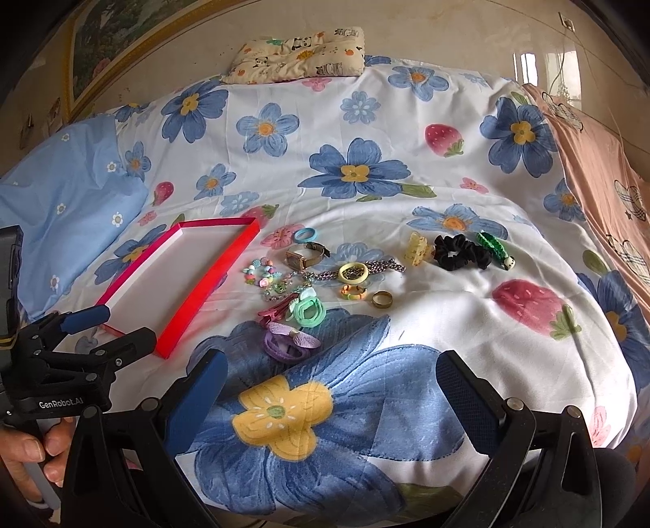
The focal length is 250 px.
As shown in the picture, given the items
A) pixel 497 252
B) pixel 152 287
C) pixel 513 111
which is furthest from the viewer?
pixel 513 111

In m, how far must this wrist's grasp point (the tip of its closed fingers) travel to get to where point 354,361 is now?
0.07

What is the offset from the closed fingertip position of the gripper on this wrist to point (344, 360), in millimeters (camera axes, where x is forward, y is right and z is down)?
(56, 10, 27)

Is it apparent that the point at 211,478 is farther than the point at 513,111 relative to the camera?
No

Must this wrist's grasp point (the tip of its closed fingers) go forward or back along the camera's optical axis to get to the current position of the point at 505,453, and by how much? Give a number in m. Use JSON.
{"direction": "back", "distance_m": 0.086}

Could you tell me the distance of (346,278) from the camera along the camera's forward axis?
0.31 meters

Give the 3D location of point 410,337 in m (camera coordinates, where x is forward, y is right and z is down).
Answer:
(0.203, 0.069, 0.051)

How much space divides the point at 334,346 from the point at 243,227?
33.4 cm

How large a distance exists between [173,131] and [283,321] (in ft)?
2.62

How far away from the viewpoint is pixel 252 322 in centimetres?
26.5

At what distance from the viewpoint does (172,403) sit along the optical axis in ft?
0.21

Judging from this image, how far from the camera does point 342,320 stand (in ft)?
0.82

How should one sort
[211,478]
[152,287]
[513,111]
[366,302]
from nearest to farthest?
1. [211,478]
2. [366,302]
3. [152,287]
4. [513,111]

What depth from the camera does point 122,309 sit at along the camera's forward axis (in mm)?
306

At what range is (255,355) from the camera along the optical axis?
0.21 metres

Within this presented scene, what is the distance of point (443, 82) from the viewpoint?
514 mm

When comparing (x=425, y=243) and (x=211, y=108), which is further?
(x=211, y=108)

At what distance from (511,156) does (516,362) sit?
628mm

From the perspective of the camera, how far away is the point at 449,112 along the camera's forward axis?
0.54m

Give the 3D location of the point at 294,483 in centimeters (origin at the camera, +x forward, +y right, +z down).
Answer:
(13.8, -2.6, 15.2)

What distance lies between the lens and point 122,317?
292 millimetres

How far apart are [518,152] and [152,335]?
32.72 inches

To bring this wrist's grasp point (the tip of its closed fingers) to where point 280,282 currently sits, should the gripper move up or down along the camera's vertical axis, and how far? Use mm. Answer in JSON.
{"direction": "up", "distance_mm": 32}

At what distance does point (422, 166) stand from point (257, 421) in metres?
0.67

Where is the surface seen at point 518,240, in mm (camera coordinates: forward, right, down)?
(328, 316, -64)

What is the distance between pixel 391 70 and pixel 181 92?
703 millimetres

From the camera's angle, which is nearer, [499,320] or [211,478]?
[211,478]
